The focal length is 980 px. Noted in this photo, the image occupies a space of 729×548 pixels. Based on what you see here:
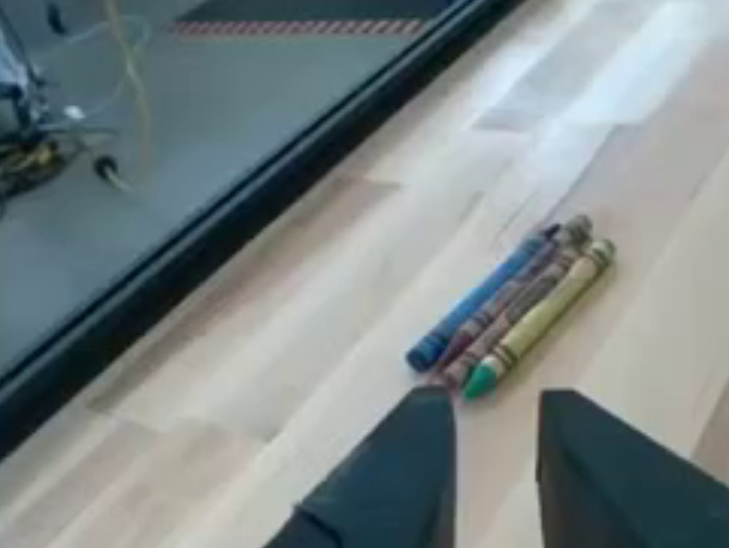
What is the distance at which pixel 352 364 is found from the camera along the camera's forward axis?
0.356 metres

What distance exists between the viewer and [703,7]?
21.43 inches

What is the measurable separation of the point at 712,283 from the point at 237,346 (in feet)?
0.589

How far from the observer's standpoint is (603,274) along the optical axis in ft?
1.188

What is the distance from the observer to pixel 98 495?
335 mm

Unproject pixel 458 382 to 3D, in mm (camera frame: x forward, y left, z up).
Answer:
(329, -32, -36)

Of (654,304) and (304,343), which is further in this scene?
(304,343)

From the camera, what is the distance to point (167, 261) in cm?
42.6

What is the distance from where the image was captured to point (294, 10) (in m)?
3.598

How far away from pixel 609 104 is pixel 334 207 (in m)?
0.144

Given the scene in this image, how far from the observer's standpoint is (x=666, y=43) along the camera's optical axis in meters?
0.515

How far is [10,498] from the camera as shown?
0.346 m

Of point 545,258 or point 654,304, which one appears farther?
point 545,258

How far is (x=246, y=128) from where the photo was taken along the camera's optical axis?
2801 millimetres

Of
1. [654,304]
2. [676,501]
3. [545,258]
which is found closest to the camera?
[676,501]

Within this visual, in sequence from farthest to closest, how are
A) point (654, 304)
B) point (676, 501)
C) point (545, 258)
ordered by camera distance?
1. point (545, 258)
2. point (654, 304)
3. point (676, 501)

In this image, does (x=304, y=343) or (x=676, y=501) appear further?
(x=304, y=343)

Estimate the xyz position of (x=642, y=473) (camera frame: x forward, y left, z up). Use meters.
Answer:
(0.082, -0.024, -0.017)

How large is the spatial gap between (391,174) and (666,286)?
6.53 inches

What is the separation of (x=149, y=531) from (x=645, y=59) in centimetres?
34.9

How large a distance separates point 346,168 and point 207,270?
0.314 ft

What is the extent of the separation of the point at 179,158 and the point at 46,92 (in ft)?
3.455

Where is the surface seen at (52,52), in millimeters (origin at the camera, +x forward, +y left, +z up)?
(3910, 1226, 874)
